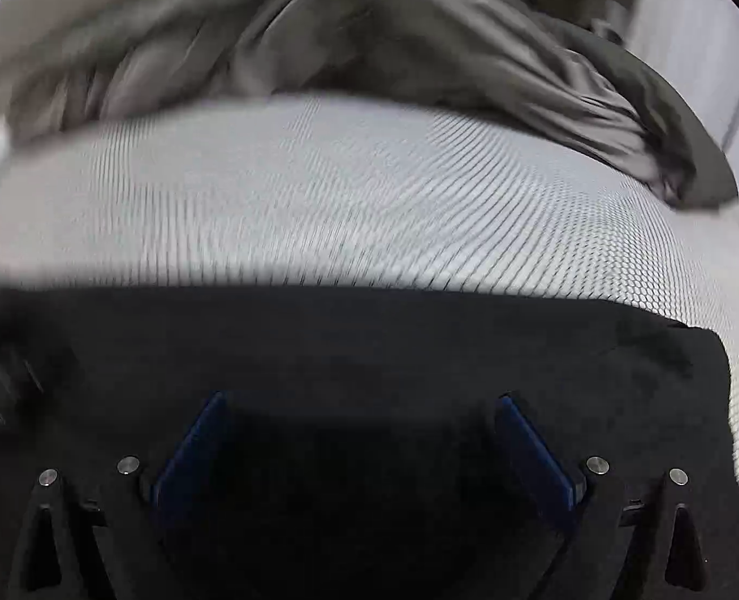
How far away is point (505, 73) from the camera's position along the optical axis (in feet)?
1.55

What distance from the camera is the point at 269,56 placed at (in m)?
0.49

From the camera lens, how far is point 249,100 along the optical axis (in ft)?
1.73

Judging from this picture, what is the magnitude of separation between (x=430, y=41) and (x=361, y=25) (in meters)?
0.13

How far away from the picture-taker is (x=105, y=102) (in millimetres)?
445

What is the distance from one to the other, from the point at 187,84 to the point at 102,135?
0.665 ft

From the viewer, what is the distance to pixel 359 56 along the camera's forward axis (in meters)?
0.53

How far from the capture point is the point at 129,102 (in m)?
0.47

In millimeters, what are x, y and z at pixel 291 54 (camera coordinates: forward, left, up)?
(500, 145, 470)

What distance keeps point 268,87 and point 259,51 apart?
0.283 ft

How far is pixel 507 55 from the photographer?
451 mm

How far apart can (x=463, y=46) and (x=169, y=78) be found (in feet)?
1.84

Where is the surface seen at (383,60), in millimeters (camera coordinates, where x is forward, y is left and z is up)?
(521, -30, 460)

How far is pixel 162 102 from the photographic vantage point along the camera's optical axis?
495 millimetres

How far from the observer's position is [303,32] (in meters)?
0.46

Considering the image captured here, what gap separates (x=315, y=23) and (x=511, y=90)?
384 mm

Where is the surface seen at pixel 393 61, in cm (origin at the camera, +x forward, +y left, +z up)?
(51.9, -5.0, 45.5)
